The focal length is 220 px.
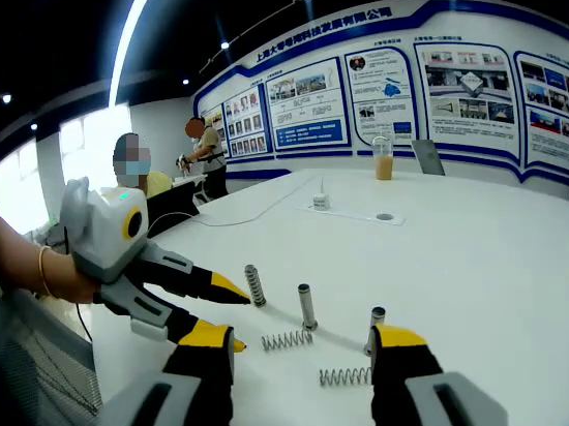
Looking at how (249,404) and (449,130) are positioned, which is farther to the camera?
(449,130)

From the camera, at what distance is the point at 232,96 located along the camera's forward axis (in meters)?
3.278

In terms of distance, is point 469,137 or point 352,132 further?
point 352,132

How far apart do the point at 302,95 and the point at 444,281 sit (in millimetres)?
2668

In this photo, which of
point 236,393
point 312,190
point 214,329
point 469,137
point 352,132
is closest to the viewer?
point 214,329

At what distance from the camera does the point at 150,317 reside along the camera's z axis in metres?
0.126

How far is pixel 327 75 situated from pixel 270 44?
43.47 inches

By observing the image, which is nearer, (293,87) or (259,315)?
(259,315)

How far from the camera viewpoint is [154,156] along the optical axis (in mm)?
3962

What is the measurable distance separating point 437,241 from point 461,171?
1.843 metres

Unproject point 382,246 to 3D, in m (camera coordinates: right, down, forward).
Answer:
(0.168, 0.057, 0.345)

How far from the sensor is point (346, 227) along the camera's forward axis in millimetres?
440

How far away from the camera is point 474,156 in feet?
4.429

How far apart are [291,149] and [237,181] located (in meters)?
1.558

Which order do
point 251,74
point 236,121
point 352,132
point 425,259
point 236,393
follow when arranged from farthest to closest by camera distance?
1. point 236,121
2. point 251,74
3. point 352,132
4. point 425,259
5. point 236,393

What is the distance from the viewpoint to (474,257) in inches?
9.68

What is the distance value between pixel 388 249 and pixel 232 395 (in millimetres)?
313

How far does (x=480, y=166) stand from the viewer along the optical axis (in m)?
1.335

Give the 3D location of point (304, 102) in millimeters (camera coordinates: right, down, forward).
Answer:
(222, -1357, 2424)

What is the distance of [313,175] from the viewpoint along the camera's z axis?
106.2 cm

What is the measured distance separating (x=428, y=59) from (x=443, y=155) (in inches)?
37.56

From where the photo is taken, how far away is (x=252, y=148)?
3.380m

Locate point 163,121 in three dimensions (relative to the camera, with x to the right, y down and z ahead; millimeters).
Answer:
(-2675, -2026, 3957)
